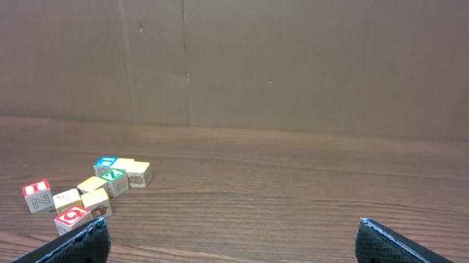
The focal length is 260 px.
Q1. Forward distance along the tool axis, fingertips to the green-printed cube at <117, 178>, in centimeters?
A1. Ignoring sideways offset, the green-printed cube at <117, 178> is ahead of the fingertips along the tool axis by 25.7 centimeters.

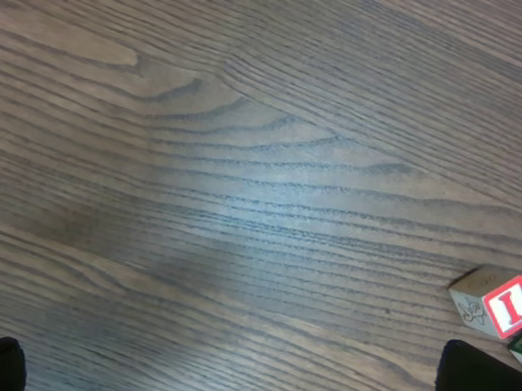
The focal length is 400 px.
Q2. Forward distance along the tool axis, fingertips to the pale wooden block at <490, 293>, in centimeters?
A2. Ignoring sideways offset, the pale wooden block at <490, 293> is ahead of the fingertips along the tool axis by 12.2 centimeters.

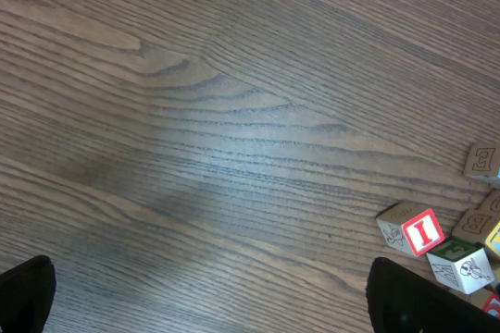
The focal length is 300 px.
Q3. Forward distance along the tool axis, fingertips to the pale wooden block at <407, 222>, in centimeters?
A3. Ignoring sideways offset, the pale wooden block at <407, 222> is ahead of the fingertips along the tool axis by 12.2 centimeters.

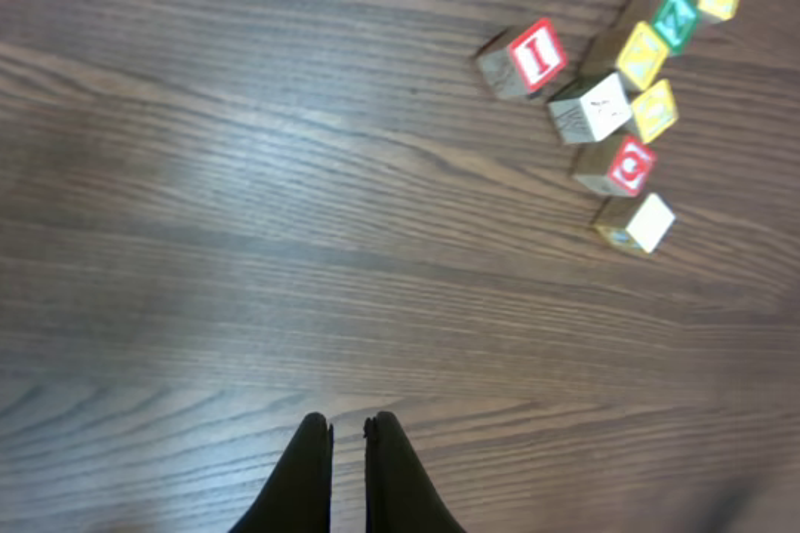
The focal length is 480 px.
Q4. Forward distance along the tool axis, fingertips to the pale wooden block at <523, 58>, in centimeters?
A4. Ignoring sideways offset, the pale wooden block at <523, 58> is ahead of the fingertips along the tool axis by 21.5 centimeters.

